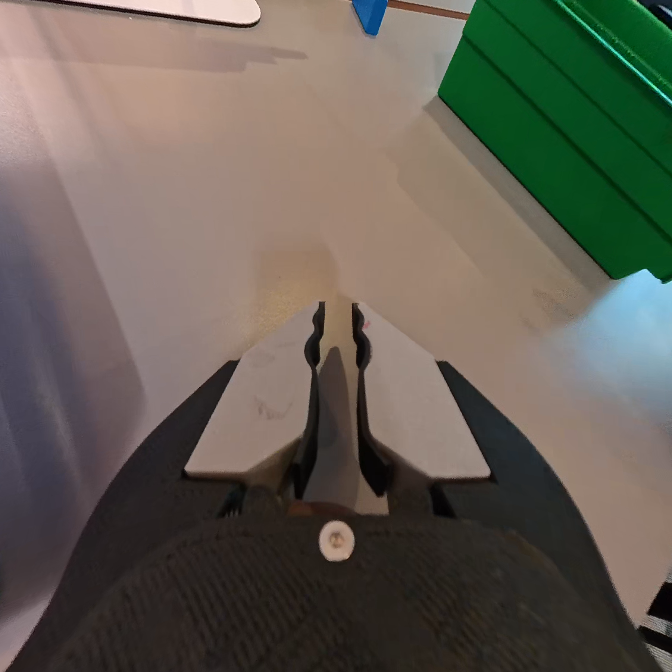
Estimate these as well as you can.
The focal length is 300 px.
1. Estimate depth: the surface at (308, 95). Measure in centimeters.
~26 centimeters
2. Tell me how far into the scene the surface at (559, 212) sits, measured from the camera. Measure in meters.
~0.28 meters
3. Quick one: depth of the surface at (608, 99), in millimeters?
~220 millimeters
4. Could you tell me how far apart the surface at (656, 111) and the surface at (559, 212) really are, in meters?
~0.09 meters
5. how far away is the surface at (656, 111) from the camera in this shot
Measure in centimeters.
~21 centimeters
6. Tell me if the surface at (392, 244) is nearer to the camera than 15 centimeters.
No
